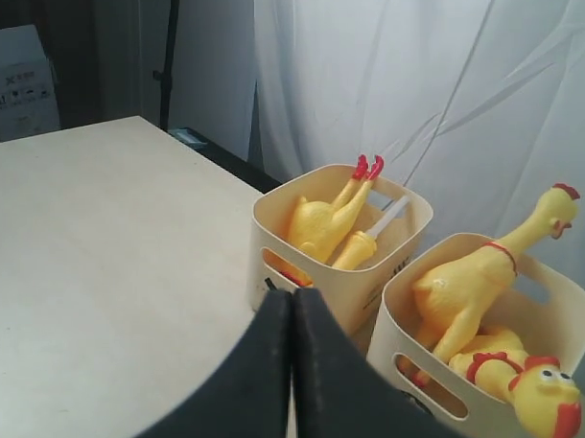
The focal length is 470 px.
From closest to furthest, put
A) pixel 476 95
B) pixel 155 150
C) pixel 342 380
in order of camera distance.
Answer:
pixel 342 380 < pixel 476 95 < pixel 155 150

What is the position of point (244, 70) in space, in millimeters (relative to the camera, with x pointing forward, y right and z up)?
(1230, -128, 392)

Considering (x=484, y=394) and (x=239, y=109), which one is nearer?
(x=484, y=394)

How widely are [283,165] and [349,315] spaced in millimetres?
711

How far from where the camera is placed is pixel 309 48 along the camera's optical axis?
0.932 m

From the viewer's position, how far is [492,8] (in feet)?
2.132

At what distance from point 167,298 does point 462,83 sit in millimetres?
535

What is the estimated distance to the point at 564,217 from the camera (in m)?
0.605

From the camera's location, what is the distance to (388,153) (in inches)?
33.97

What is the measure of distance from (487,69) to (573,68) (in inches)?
4.36

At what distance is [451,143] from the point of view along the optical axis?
766mm

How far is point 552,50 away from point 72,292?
0.705 m

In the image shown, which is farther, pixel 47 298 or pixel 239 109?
pixel 239 109

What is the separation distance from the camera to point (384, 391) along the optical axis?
0.245 ft

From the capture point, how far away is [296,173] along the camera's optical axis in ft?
3.879

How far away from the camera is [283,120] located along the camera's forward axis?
1.149 m

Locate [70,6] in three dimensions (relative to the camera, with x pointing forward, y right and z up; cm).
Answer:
(166.8, -79.3, 76.1)

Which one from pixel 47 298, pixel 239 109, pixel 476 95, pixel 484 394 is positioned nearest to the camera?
pixel 484 394

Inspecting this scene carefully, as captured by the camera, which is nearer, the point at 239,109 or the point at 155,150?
the point at 155,150

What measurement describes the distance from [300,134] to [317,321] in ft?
3.283

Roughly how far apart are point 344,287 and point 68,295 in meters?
0.360

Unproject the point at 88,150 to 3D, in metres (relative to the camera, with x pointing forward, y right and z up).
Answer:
(0.951, -0.410, 0.137)

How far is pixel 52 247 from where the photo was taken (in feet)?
2.271
